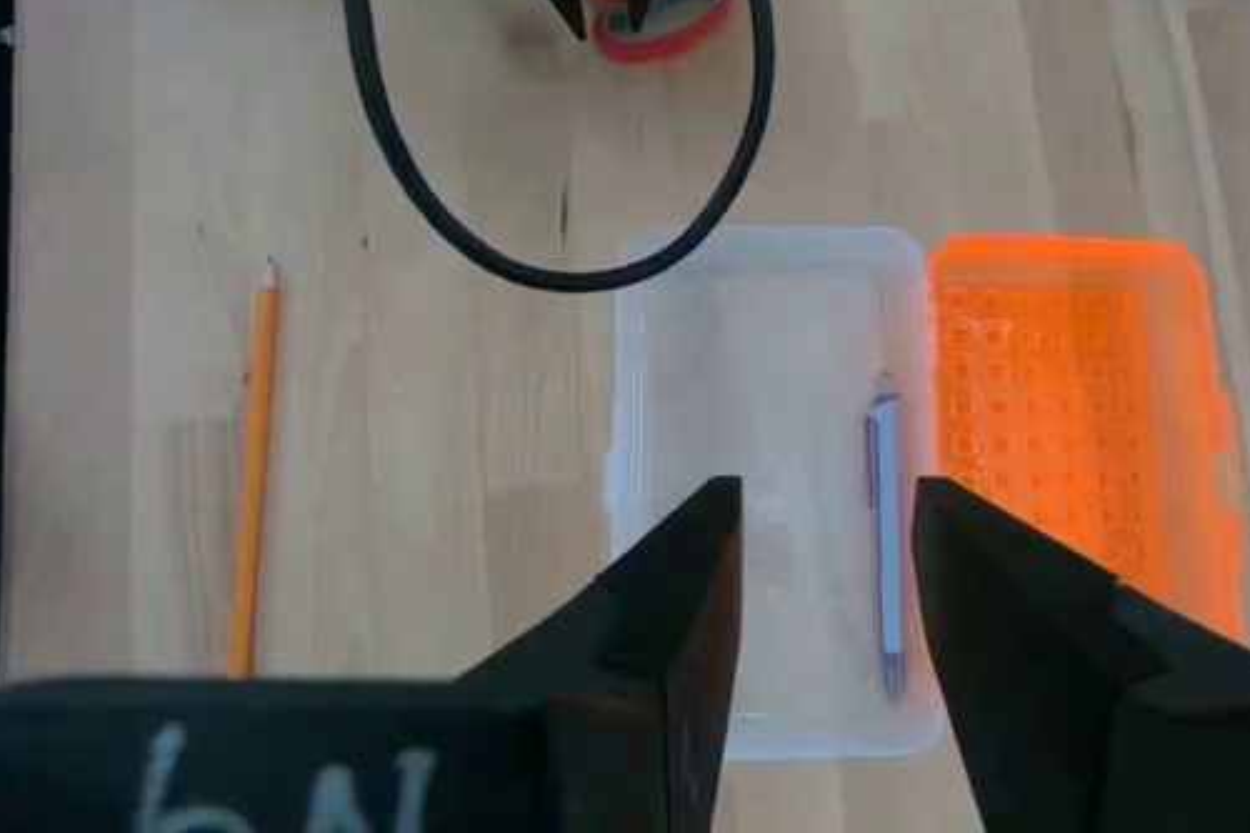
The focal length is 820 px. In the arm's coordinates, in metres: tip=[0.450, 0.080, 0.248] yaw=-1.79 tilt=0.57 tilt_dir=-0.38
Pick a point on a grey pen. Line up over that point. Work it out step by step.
Grey pen: at (891, 534)
Going straight down, the gripper lands at: (708, 544)
Gap right in the picture ≈ 0.080 m
Gap up in the picture ≈ 0.005 m
Picture right, in the arm's axes = (cos(yaw), sin(yaw)) = (cos(-1.79), sin(-1.79)) = (-0.217, -0.976)
Picture up, in the arm's axes = (-sin(yaw), cos(yaw)) = (0.976, -0.217)
Move = gap right × picture right + gap up × picture up = 0.080 × (-0.217, -0.976) + 0.005 × (0.976, -0.217) = (-0.012, -0.079) m
Goal = tip + move = (0.450, 0.080) + (-0.012, -0.079) = (0.438, 0.001) m
Distance to move = √((-0.012)² + (-0.079)²) = 0.080 m
Lined up already (within 0.02 m)? 0.080 ≥ 0.02, so no
